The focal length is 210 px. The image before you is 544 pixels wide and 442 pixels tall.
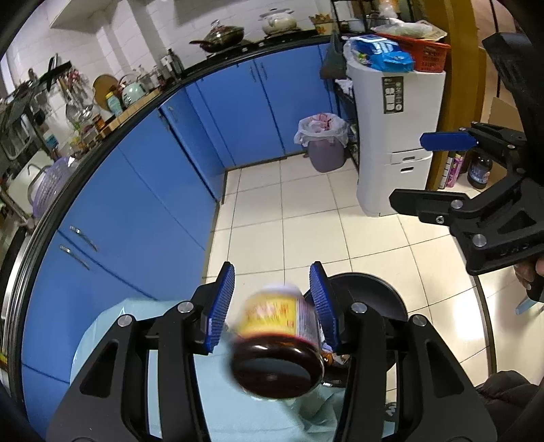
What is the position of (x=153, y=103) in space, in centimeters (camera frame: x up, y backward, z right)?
(52.4, -74.3, -53.6)

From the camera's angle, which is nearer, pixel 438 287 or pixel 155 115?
pixel 438 287

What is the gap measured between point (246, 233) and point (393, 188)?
2.546 ft

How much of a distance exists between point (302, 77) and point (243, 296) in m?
1.20

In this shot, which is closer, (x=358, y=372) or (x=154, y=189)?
(x=358, y=372)

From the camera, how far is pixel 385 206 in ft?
2.96

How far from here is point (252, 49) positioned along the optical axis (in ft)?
3.15

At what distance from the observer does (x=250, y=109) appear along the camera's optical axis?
45.71 inches

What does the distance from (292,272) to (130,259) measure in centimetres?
65.9

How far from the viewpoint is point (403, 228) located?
86.6cm

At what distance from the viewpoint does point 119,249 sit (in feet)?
1.73

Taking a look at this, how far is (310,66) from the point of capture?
37.16 inches

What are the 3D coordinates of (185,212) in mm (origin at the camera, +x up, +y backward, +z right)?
(29, -944, -408)

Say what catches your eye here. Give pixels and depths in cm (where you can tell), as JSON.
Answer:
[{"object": "white appliance", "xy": [394, 136], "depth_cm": 61.7}, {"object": "yellow label", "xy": [273, 315]}, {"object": "black trash bin", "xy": [374, 299]}, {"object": "pale green cloth", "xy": [153, 309], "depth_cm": 28.1}]

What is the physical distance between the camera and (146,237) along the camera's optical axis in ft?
2.18

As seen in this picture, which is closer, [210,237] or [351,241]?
[351,241]

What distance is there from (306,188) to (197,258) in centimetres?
72.2

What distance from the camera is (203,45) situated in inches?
36.89
